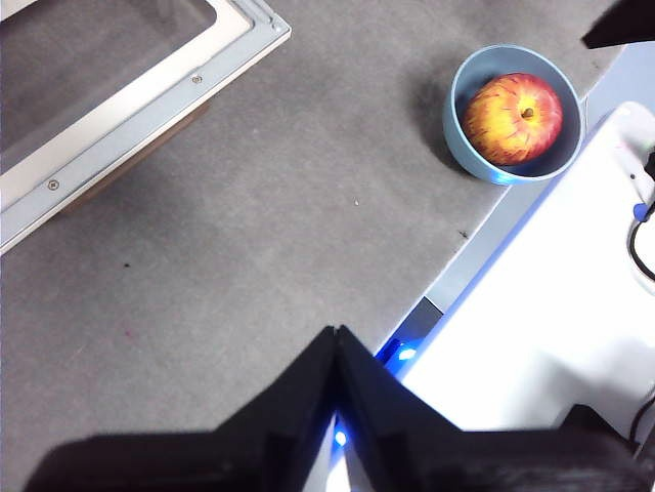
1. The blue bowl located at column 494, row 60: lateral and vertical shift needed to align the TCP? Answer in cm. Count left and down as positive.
-13.5, -8.0
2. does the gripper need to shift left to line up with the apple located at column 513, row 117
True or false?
False.
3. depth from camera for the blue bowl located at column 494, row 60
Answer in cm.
39.8
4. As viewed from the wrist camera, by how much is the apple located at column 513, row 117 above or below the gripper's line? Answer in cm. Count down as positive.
-3.7
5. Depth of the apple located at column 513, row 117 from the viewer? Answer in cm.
37.6
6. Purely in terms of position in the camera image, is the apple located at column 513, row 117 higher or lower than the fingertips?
Higher.
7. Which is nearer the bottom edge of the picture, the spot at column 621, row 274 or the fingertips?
The fingertips.
